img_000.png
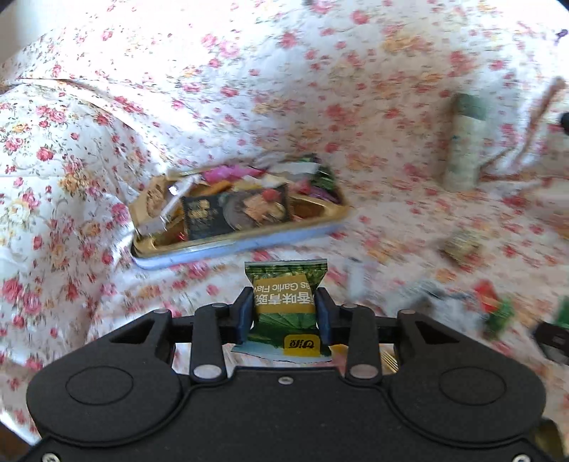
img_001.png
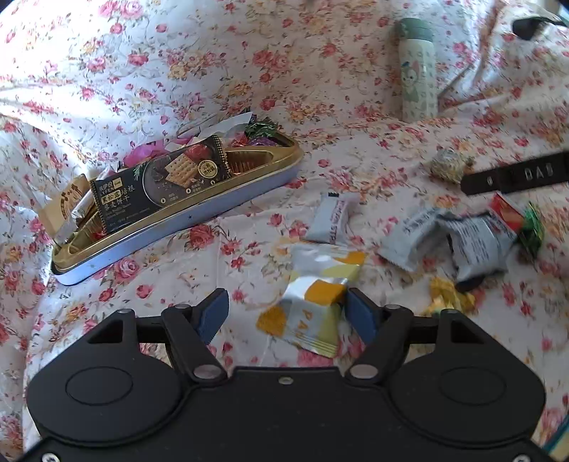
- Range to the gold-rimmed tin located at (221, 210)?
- Roughly 23.8 cm.
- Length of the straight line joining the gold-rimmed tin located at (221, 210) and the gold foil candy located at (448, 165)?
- Roughly 23.2 cm.
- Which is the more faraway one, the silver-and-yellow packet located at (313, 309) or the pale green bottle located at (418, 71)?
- The pale green bottle.
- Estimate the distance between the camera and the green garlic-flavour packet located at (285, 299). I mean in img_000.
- Roughly 13.2 cm.
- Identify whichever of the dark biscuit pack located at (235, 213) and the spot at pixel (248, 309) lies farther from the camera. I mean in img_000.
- The dark biscuit pack located at (235, 213).
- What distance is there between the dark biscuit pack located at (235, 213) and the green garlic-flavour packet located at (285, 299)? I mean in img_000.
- Roughly 20.3 cm.
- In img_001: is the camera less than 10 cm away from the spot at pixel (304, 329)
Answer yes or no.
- No.
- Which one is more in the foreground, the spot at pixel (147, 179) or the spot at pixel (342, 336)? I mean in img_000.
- The spot at pixel (342, 336).
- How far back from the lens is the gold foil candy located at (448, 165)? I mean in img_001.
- Roughly 23.1 cm.
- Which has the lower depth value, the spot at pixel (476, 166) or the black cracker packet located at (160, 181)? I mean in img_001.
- The black cracker packet located at (160, 181).
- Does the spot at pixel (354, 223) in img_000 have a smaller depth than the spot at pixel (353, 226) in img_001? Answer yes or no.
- No.
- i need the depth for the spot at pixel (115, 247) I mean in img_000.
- Roughly 36.5 cm.
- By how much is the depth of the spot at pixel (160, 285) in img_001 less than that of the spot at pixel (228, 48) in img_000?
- 9.7 cm.
